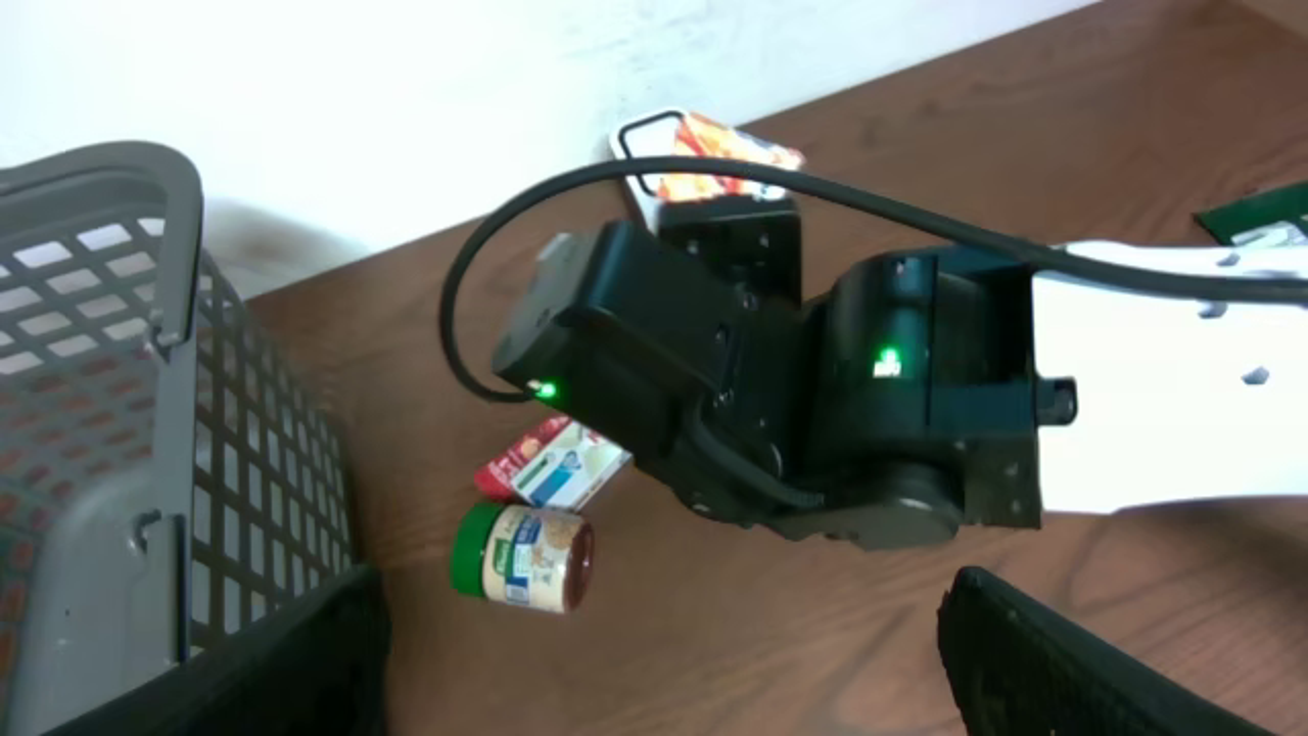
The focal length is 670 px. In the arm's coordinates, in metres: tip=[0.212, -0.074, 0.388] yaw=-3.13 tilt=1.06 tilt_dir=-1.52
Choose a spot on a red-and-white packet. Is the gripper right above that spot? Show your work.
Red-and-white packet: pixel (552, 463)
Where the gripper would land: below the image
Offset right in the image: about -0.110 m
Offset up in the image: about 0.211 m
Image right, in the arm's axes = (cos(yaw), sin(yaw)) = (cos(-3.13), sin(-3.13)) = (-1.000, -0.012)
Image up, in the arm's axes = (-sin(yaw), cos(yaw)) = (0.012, -1.000)
Move = offset right * image right + offset up * image up = -0.110 * (-1.000, -0.012) + 0.211 * (0.012, -1.000) = (0.113, -0.210) m
Target = tip + move = (0.212, -0.074) + (0.113, -0.210) = (0.325, -0.284) m
Length of the move = sqrt(0.113^2 + (-0.210)^2) = 0.238 m
Lined up (within 0.02 m)? 0.238 >= 0.02, so no
